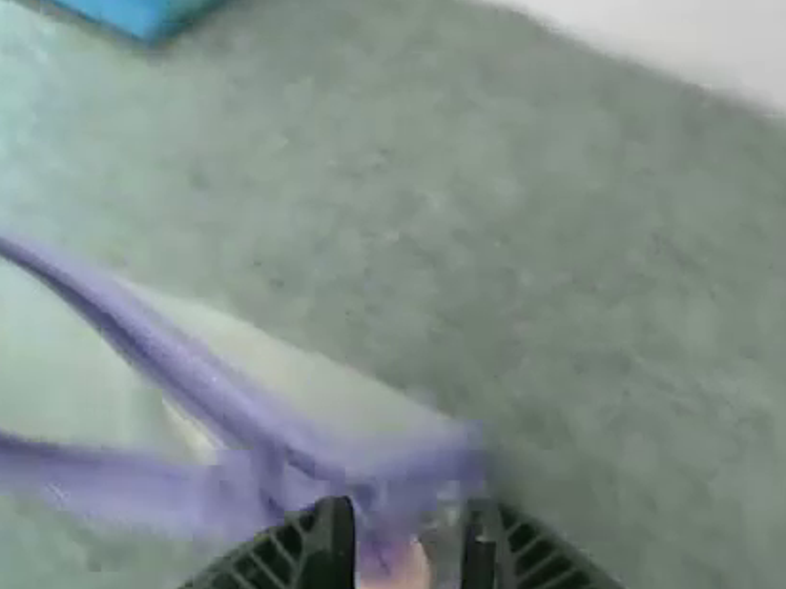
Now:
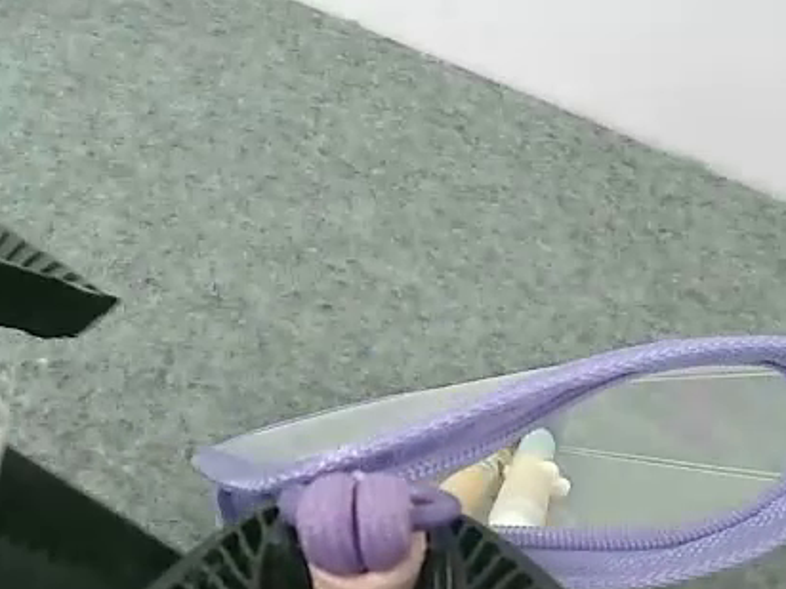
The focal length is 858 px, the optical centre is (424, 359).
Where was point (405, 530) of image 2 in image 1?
moved
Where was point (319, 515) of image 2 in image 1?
moved
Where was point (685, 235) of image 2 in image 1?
out of view
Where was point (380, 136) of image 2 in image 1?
[715, 224]
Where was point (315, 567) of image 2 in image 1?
moved
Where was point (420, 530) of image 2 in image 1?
moved
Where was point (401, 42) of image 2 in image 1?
[741, 104]
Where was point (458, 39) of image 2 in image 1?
out of view
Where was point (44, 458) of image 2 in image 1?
out of view
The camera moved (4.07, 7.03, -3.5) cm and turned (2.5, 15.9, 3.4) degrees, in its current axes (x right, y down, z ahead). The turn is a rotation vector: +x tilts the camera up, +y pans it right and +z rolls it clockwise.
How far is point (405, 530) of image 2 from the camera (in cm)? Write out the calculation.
Match in image 1: it moved, so can't triangulate
Depth ≈ 11.8 cm
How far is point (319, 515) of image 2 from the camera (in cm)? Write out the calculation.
Match in image 1: it moved, so can't triangulate
Depth ≈ 11.5 cm
